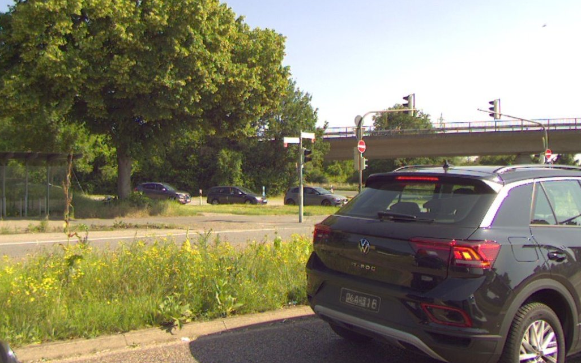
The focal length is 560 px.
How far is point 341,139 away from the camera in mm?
63588

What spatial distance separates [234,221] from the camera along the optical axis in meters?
19.6

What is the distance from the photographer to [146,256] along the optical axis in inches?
228

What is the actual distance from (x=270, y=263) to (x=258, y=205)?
74.7ft

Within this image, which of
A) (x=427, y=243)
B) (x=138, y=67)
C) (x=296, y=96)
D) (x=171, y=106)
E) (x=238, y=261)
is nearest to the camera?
(x=427, y=243)

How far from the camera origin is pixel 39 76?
21.4 m

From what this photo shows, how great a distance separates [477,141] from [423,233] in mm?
63405

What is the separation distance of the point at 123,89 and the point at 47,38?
11.2ft

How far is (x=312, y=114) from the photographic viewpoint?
184 feet

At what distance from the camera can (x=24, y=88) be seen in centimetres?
2050

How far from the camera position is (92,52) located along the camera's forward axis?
67.8 ft

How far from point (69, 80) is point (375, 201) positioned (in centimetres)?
1789

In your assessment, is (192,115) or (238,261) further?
(192,115)

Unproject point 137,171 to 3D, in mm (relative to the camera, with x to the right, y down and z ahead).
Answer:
(-15703, -973, 55555)

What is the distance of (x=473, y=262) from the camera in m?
3.72

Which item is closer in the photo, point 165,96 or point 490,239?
point 490,239

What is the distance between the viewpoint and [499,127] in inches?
2386

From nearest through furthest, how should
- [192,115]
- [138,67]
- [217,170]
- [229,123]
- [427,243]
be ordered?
1. [427,243]
2. [138,67]
3. [192,115]
4. [229,123]
5. [217,170]

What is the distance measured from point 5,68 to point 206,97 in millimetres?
8617

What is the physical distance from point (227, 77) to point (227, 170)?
30.2 m

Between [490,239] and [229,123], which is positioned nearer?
[490,239]

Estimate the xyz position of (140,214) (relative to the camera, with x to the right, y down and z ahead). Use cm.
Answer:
(-618, 131, 2239)

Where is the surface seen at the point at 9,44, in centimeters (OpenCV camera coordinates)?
(-1245, -586, 2319)
